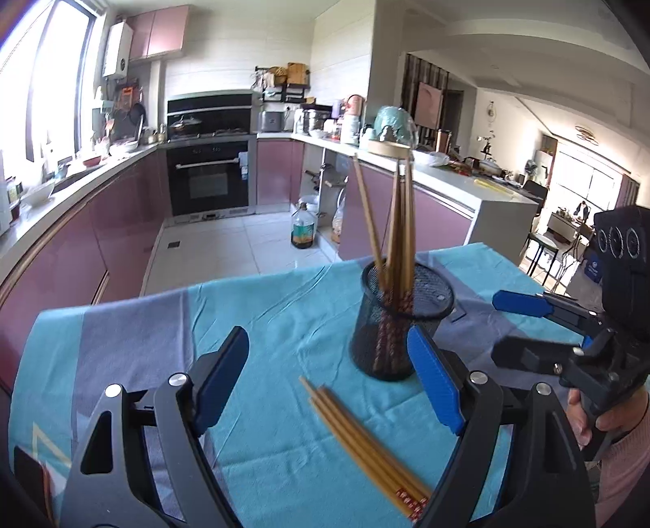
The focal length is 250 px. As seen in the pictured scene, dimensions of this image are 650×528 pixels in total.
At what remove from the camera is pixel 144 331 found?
224 mm

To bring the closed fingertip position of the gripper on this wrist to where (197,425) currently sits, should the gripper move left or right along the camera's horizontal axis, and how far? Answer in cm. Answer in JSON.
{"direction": "left", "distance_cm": 3.9}

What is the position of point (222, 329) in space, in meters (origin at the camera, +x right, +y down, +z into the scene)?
(-0.116, 0.076, 0.254)

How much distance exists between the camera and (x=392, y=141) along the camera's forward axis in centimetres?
124.6

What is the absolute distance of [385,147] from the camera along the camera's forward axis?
1038 mm

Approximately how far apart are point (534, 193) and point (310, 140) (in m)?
2.53

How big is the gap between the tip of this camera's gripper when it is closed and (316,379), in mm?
120

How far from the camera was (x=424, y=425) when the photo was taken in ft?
0.59

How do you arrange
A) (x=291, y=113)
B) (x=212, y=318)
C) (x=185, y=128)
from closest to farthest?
(x=212, y=318) < (x=185, y=128) < (x=291, y=113)

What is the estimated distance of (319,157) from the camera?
173.1cm

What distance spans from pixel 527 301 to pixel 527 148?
20.239ft

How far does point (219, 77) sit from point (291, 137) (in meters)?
1.11

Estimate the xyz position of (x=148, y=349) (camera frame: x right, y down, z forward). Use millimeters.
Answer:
(-193, 96, 207)

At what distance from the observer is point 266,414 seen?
0.18 metres

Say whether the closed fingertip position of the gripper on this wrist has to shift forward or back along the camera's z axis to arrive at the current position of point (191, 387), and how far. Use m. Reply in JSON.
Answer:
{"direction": "back", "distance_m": 0.064}

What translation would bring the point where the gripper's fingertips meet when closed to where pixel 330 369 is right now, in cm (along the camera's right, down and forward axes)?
(0.3, 7.3, 10.2)

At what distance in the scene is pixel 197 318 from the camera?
0.26m

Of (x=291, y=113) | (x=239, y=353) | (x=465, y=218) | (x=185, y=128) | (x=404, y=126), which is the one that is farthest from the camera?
(x=291, y=113)

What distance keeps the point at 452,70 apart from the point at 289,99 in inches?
103.77

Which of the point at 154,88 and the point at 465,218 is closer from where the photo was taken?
the point at 465,218

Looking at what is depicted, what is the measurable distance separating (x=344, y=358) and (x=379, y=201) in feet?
3.15

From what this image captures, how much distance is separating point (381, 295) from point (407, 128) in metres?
1.58

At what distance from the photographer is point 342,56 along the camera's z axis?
5.157 ft

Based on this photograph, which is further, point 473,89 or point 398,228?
point 473,89

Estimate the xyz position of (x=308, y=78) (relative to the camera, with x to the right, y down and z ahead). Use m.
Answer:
(-0.203, -1.975, 2.177)

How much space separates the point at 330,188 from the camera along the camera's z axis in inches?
67.04

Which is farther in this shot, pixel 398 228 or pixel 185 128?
pixel 185 128
